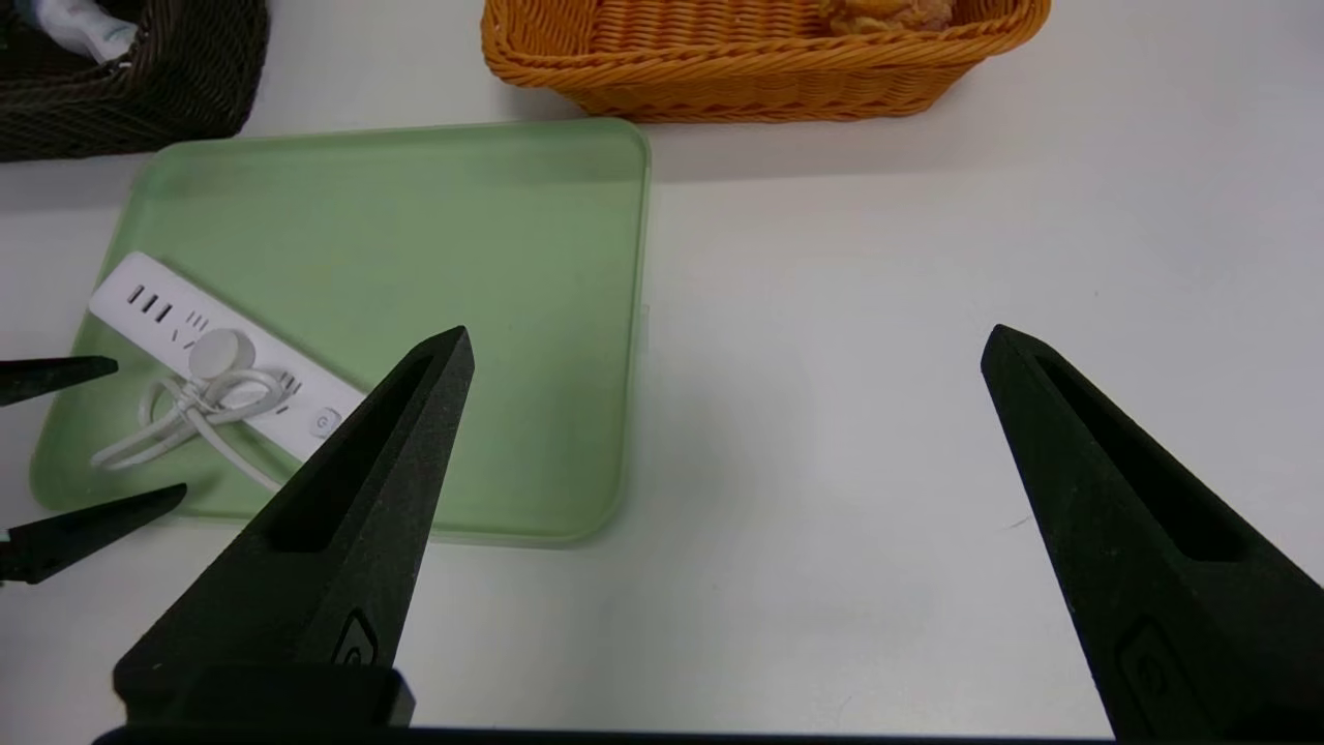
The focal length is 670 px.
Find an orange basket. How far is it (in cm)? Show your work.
Position in the image: (655, 60)
Edges: (486, 61), (982, 61)
Size in the image = 982 - 486 = 496 px
True size: about 25.9 cm
Distance from the camera = focal length * true size / size in the image = 670 * 25.9 / 496 = 35.0 cm
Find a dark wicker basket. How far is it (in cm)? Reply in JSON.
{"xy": [85, 110], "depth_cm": 41.9}
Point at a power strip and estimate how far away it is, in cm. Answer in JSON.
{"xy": [149, 303], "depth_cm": 41.4}
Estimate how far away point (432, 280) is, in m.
0.42
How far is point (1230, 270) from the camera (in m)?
0.35
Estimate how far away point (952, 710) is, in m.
0.30
